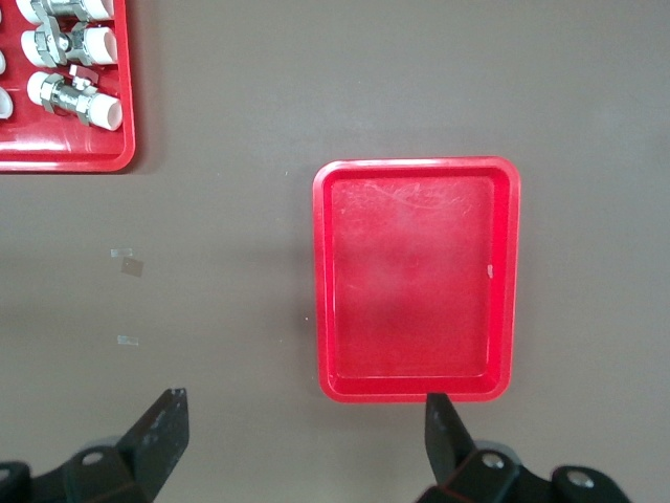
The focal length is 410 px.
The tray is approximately 10 inches in width.
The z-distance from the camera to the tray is 22 inches.
